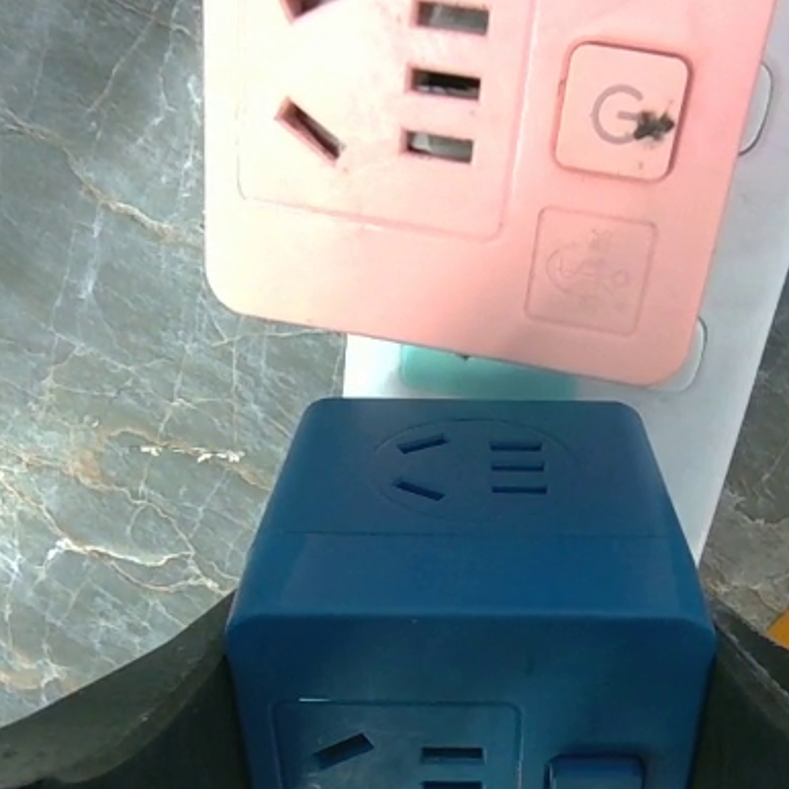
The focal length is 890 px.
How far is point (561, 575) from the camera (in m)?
0.11
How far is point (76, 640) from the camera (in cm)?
26.4
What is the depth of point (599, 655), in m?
0.11
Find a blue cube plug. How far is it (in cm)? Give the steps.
Pixel: (473, 640)
Edge pixels: (229, 658), (712, 658)
Apparent size = 712 − 229 = 483 px
Real size ≈ 5.8 cm
Distance from the camera = focal length × real size ÷ apparent size = 890 × 5.8 ÷ 483 = 10.7 cm
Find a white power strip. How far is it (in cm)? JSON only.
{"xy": [695, 407], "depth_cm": 16.6}
